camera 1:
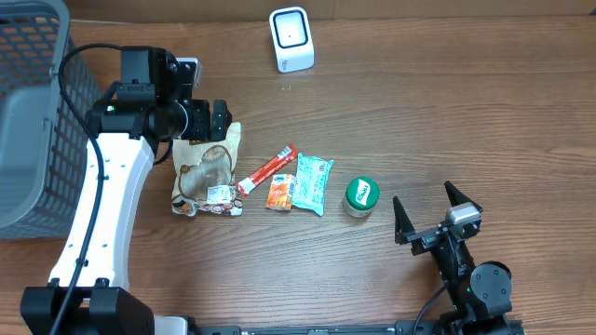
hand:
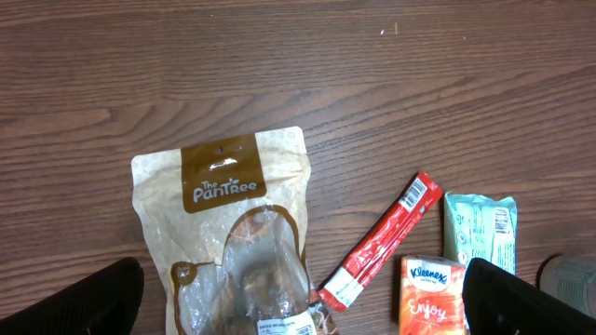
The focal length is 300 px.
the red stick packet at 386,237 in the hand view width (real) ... 3.1 centimetres
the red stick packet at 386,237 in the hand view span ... 16.0 centimetres
